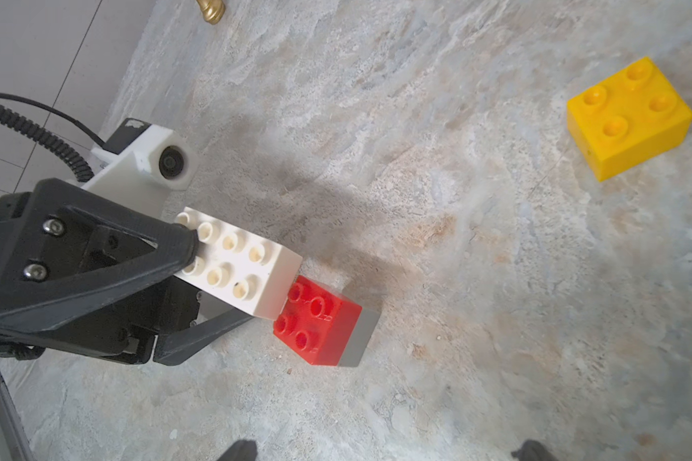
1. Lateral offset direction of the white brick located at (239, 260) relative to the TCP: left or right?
Left
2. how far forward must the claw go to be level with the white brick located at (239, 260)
~7.6 centimetres
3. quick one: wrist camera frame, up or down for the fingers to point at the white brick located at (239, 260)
Up
